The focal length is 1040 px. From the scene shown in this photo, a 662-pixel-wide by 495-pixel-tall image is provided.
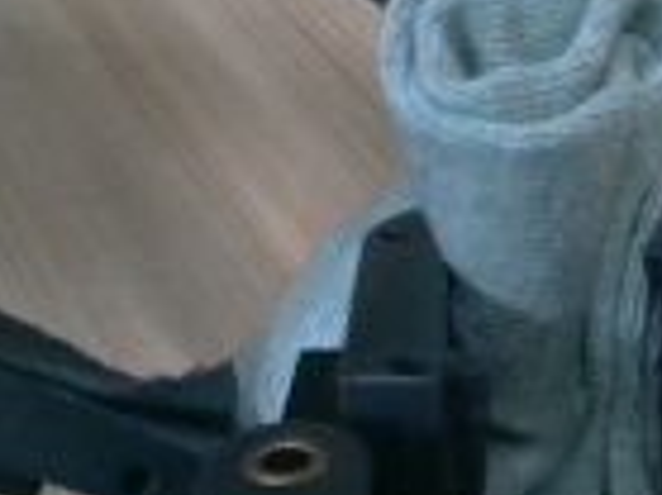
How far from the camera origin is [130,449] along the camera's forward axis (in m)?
0.101

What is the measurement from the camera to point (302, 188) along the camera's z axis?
14.8 centimetres

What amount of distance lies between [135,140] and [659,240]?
103 millimetres

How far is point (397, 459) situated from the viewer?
69 millimetres

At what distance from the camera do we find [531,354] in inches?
3.32

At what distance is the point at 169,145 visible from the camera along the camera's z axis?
6.47 inches

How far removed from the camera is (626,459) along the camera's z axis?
3.36 inches

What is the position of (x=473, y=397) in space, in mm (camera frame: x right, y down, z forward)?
(10, 11, 74)

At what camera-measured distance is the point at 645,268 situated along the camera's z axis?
8.5cm

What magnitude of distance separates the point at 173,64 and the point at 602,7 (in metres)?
0.100

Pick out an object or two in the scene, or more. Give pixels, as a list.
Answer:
- small pale green sock [540,245]

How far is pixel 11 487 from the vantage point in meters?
0.102

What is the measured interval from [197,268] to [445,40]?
7.8 cm

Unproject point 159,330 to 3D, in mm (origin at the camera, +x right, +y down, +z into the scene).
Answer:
(-24, 12, 153)
